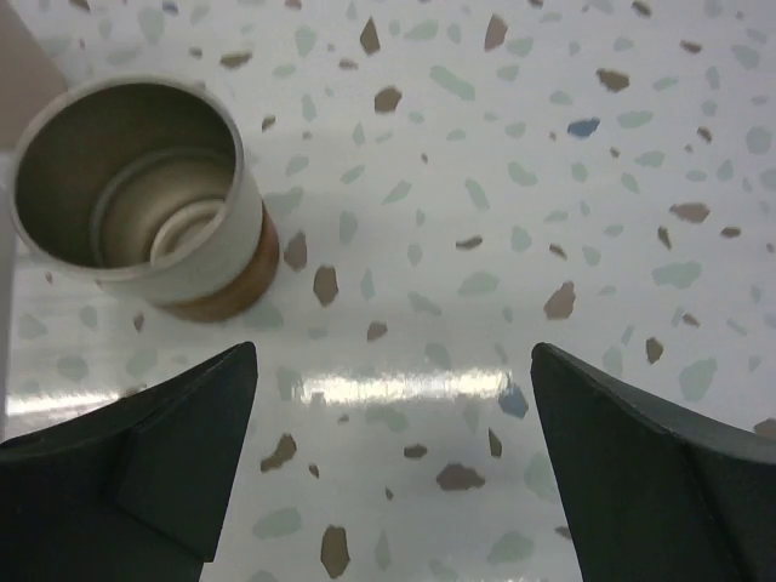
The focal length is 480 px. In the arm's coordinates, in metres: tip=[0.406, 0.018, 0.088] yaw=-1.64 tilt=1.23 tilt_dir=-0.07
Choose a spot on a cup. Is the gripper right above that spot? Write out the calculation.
Cup: pixel (136, 197)
Where the gripper would land: (394, 393)
Offset right in the image ≈ -0.116 m
Offset up in the image ≈ 0.081 m
Image right, in the arm's axes = (cos(yaw), sin(yaw)) = (cos(-1.64), sin(-1.64)) = (-0.069, -0.998)
Image up, in the arm's axes = (-sin(yaw), cos(yaw)) = (0.998, -0.069)
Move = offset right * image right + offset up * image up = -0.116 * (-0.069, -0.998) + 0.081 * (0.998, -0.069) = (0.089, 0.110) m
Target = tip + move = (0.406, 0.018) + (0.089, 0.110) = (0.495, 0.128) m
Distance to move = sqrt(0.089^2 + 0.110^2) = 0.141 m
Lined up (within 0.02 m)? 0.141 >= 0.02, so no
